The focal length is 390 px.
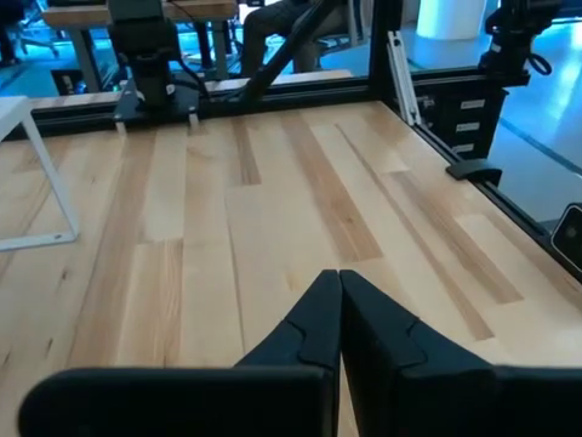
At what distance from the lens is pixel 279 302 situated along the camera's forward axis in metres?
0.326

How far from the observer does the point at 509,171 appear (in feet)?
7.271

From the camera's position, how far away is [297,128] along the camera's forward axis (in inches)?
24.35

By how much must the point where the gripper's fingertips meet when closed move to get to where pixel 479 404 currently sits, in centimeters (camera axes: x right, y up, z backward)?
(0.4, 0.2, 7.2)

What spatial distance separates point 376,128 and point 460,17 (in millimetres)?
4011

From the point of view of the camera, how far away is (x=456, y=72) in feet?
2.422

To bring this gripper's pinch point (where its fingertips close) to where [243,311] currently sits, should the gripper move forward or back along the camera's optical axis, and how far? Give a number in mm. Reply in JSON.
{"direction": "forward", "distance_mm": 212}

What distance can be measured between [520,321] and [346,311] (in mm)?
277

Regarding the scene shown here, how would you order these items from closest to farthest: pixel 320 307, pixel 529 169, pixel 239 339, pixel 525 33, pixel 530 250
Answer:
pixel 320 307, pixel 239 339, pixel 530 250, pixel 525 33, pixel 529 169

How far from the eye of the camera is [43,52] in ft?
11.997

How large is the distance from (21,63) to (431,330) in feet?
14.895

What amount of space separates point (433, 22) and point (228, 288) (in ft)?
14.169

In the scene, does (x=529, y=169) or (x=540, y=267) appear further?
(x=529, y=169)

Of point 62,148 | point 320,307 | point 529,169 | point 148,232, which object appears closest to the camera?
point 320,307

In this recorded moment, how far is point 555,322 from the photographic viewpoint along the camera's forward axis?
0.294 metres

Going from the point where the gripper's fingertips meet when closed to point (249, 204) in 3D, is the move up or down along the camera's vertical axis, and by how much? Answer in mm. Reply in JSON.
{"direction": "up", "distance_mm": 36}

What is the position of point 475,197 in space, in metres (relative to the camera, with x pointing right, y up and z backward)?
(0.211, 0.024, -0.439)

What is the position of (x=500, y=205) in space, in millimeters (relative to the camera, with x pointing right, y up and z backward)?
(231, 14, -424)

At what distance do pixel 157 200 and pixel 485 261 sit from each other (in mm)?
359

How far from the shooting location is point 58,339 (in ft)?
1.011

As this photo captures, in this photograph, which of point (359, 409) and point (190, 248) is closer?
point (359, 409)

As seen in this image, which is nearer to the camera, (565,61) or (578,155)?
(578,155)

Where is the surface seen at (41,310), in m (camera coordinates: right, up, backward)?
(-0.209, -0.077, -0.334)

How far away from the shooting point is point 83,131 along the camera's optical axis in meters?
0.644

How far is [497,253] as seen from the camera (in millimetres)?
362

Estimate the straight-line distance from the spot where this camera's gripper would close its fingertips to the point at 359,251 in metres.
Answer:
0.270

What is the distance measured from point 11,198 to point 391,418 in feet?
1.827
